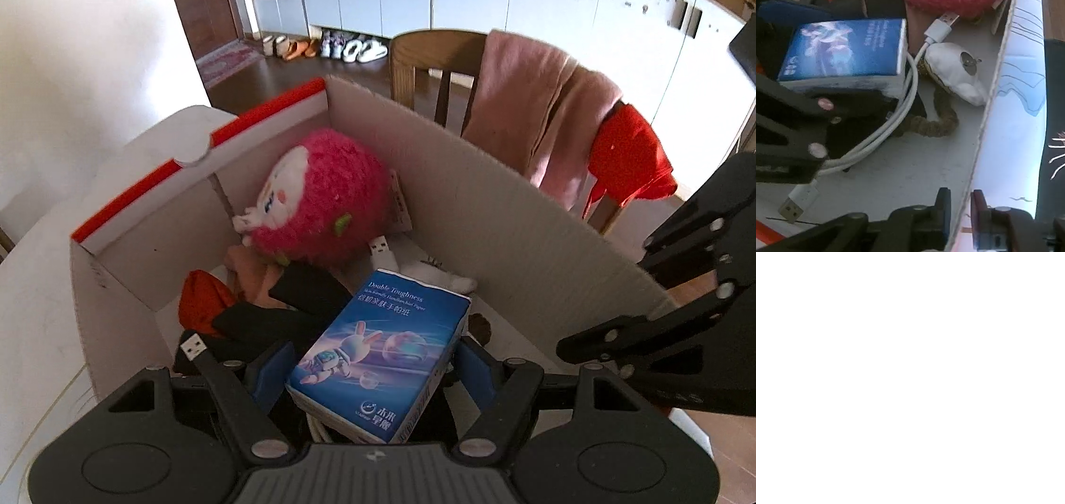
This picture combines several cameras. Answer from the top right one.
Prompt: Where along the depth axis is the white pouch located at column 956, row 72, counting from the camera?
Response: 0.198m.

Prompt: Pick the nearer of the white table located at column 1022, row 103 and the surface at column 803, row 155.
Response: The surface at column 803, row 155.

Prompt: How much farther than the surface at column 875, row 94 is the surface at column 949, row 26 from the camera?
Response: 0.029m.

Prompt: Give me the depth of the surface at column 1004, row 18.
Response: 0.207m.

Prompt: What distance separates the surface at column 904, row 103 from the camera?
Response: 0.185m.

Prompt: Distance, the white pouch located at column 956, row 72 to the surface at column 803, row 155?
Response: 0.127m.

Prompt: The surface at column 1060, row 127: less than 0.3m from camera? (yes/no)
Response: No.

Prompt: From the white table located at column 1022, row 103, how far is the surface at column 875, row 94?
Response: 0.121m.

